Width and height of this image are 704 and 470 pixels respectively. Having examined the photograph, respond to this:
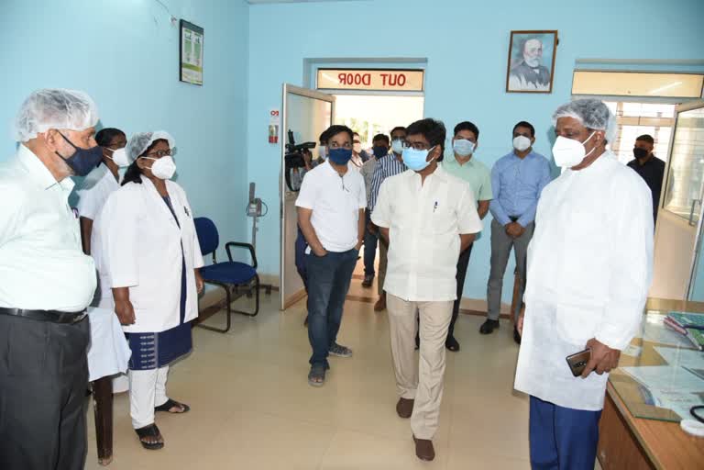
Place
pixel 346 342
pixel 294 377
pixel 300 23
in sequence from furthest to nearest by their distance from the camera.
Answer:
1. pixel 300 23
2. pixel 346 342
3. pixel 294 377

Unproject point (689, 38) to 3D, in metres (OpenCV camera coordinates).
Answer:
(2.97, -1.73, 4.42)

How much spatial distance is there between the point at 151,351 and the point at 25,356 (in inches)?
35.2

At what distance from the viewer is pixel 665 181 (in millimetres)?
4809

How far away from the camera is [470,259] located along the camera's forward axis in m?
5.06

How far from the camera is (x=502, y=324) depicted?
4707mm

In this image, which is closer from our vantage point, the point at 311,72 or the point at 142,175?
the point at 142,175

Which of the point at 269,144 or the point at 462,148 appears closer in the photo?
the point at 462,148

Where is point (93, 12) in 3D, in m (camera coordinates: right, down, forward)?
(-1.66, -1.42, 3.21)

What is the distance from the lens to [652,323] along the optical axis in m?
2.41

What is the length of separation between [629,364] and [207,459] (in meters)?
2.01

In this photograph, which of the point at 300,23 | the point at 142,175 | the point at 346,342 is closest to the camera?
the point at 142,175

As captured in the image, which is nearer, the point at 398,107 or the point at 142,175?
the point at 142,175

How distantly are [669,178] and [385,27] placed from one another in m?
3.10

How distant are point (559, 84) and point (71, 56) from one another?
399 centimetres

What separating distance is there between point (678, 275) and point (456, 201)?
3.24m

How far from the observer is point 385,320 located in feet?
15.1

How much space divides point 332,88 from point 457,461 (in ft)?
13.4

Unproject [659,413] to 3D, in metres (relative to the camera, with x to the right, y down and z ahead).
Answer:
(1.01, 0.59, 1.65)

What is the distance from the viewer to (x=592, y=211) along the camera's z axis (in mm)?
1833

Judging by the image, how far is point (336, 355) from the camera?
3840mm

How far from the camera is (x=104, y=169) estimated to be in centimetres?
306

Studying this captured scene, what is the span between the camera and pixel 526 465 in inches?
102
